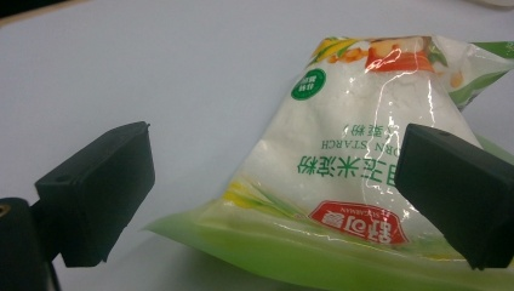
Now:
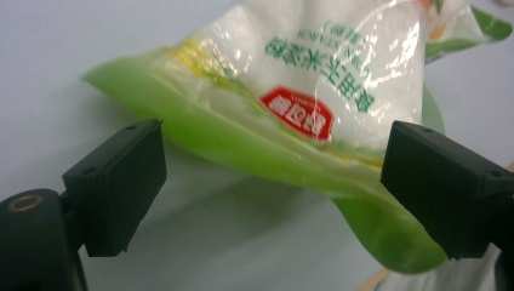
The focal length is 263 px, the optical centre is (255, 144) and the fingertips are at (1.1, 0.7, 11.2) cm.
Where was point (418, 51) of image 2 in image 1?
[449, 111]
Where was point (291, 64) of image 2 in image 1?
[328, 176]
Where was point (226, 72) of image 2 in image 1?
[269, 198]
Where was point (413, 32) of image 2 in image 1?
[432, 96]
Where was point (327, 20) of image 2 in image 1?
[344, 125]
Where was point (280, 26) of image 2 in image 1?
[303, 144]
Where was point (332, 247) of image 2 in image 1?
out of view
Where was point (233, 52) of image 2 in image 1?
[270, 179]
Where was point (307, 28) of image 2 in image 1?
[329, 138]
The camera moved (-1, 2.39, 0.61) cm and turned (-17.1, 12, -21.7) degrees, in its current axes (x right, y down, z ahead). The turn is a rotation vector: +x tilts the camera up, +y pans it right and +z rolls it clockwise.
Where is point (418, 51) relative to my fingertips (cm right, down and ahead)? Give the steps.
Same point in image 1: (449, 111)
Lens distortion: small
Corrected for the turn = (449, 111) rotated by (17.1, -12, 21.7) degrees = (393, 98)
Disparity in y = 98 - 51 = 47 px
Pixels from centre = 98 - 144 = -46 px
Depth = (focal length * move down - pixels from centre * move ahead) / disparity = (263 * 2.39 - (-46) * 0.61) / 47 = (628.57 - (-28.06)) / 47 = 656.63 / 47 = 14.0 cm
Right of the camera = (x - centre x) * depth / focal length = (418 - 255) * 14.0 / 263 = 8.7 cm
Down from the camera = (y - centre y) * depth / focal length = (51 - 144) * 14.0 / 263 = -5.0 cm
From the fingertips = (right, down, depth) - fingertips = (8.7, -5.0, 14.0) - (1.1, 0.7, 11.2) = (7.6, -5.7, 2.8) cm
Is that point where the fingertips would close? no
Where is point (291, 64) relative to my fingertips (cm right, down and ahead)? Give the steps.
Same point in image 1: (328, 176)
Lens distortion: small
Corrected for the turn = (328, 176) rotated by (17.1, -12, 21.7) degrees = (270, 113)
Disparity in y = 113 - 64 = 49 px
Pixels from centre = 113 - 144 = -31 px
Depth = (focal length * move down - pixels from centre * move ahead) / disparity = (263 * 2.39 - (-31) * 0.61) / 49 = (628.57 - (-18.91)) / 49 = 647.48 / 49 = 13.2 cm
Right of the camera = (x - centre x) * depth / focal length = (291 - 255) * 13.2 / 263 = 1.8 cm
Down from the camera = (y - centre y) * depth / focal length = (64 - 144) * 13.2 / 263 = -4.0 cm
From the fingertips = (right, down, depth) - fingertips = (1.8, -4.0, 13.2) - (1.1, 0.7, 11.2) = (0.7, -4.7, 2.0) cm
Is that point where the fingertips would close? no
